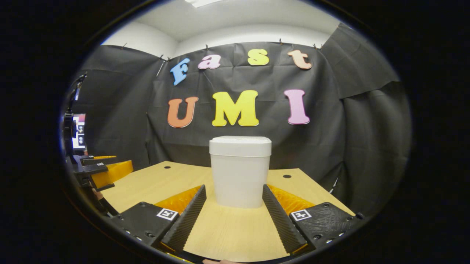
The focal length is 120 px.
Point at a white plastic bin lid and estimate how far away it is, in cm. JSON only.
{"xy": [234, 146], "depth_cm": 35.1}
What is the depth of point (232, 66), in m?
0.88
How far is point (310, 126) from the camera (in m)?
0.73
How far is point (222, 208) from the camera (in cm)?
37.5
